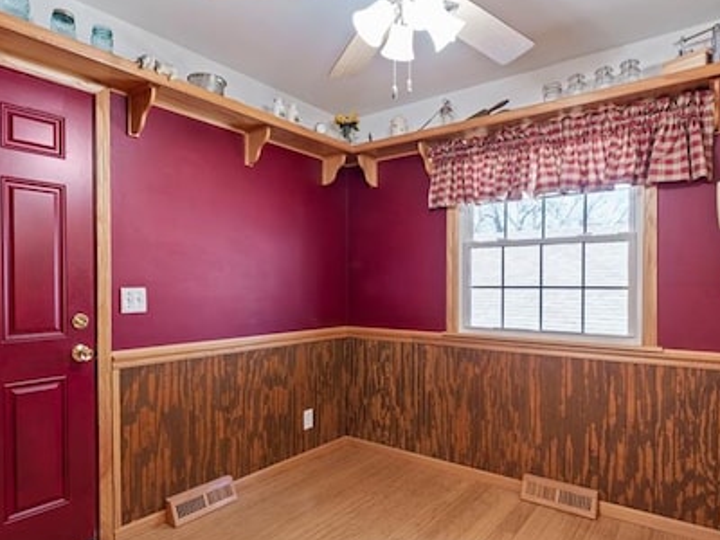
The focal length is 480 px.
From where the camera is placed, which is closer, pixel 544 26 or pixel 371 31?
pixel 371 31

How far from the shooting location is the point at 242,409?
113 inches

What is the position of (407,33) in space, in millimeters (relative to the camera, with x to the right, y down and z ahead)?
(176, -865, 1795)

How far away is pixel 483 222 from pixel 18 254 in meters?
2.51

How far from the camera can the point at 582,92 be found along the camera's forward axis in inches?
99.2

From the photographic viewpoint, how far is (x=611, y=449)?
2.52m

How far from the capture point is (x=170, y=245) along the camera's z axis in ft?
8.38

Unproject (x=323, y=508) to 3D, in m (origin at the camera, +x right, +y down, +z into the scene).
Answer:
(-0.20, 1.30, 2.58)

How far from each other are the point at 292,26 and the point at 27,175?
142cm

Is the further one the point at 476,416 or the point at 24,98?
the point at 476,416

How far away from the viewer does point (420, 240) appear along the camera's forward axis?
3335 mm

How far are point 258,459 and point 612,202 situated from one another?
2570 mm

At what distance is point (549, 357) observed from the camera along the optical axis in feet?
9.02

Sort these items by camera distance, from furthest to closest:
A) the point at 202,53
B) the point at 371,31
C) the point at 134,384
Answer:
1. the point at 202,53
2. the point at 134,384
3. the point at 371,31

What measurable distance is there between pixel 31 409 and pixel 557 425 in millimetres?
2614

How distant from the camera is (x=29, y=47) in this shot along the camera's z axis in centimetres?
192

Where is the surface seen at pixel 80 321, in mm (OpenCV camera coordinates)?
(-1261, 235, 2160)

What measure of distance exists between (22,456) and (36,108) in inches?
57.4

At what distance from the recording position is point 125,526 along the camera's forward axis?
2286mm

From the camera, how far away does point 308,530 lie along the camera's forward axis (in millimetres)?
2354

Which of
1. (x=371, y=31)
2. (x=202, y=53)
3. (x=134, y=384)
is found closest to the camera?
(x=371, y=31)

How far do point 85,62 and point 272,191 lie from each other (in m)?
1.28

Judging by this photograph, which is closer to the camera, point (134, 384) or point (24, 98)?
point (24, 98)
